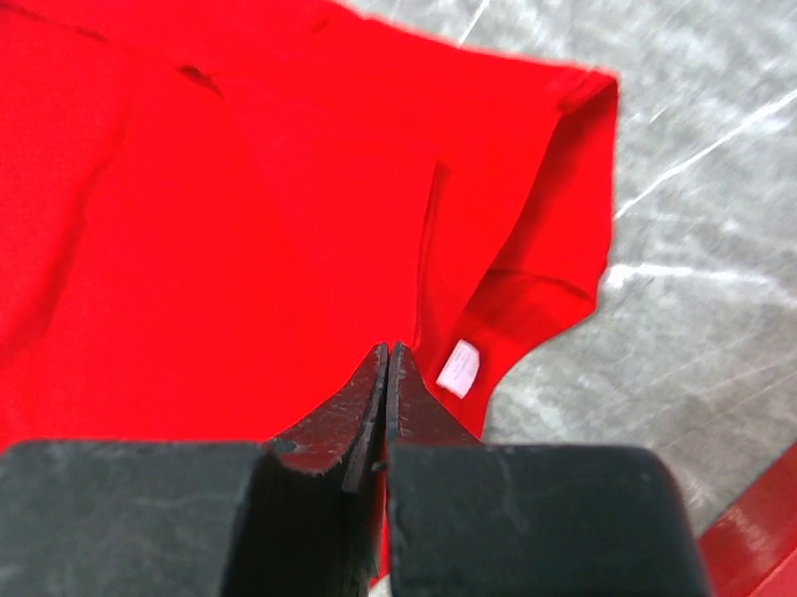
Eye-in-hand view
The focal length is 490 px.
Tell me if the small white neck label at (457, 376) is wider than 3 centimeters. No.
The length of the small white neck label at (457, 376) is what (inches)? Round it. Around 1 inch.
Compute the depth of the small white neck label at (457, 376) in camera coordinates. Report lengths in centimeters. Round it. Around 26 centimeters.
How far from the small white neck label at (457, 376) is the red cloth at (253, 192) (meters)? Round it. Around 0.16 meters.
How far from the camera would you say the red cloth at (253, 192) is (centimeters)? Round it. Around 30 centimeters.
